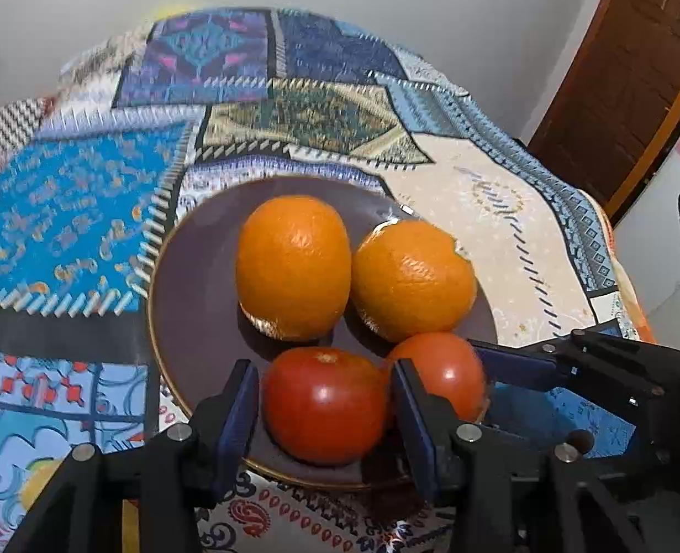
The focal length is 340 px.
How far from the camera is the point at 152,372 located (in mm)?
137

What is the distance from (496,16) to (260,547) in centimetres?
197.6

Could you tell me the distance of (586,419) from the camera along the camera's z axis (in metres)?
0.183

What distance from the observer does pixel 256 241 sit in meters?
0.127

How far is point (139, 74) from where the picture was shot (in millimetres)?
324

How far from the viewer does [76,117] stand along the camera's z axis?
0.908ft

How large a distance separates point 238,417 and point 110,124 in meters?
0.377

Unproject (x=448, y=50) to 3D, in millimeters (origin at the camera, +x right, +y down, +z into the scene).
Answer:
(544, -1110, 1336)

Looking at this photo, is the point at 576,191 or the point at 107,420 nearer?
the point at 107,420

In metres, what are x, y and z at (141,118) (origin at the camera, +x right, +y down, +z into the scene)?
(-0.224, -0.181, 0.307)

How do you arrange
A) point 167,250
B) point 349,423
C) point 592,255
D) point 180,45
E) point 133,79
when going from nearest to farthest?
1. point 349,423
2. point 167,250
3. point 592,255
4. point 133,79
5. point 180,45

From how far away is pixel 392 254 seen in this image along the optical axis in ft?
0.508

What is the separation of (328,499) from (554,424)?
6.12 inches

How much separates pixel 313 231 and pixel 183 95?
33.9 centimetres

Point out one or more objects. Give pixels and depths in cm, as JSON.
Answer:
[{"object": "dark brown plate", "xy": [194, 300], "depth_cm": 15.5}, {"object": "red tomato", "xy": [325, 405], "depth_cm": 10.3}]

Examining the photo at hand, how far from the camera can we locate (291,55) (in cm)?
40.7

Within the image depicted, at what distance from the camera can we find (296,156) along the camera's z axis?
27.5cm

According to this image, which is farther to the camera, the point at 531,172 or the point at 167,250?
the point at 531,172
